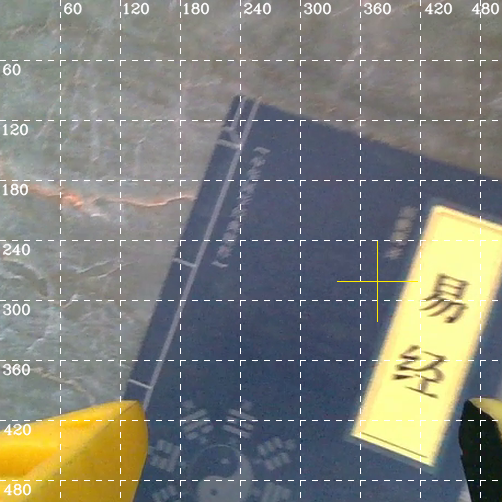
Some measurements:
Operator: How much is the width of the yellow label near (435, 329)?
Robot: 3.4 cm.
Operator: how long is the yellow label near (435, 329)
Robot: 9.7 cm.
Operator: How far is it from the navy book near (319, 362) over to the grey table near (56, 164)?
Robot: 13.4 cm.
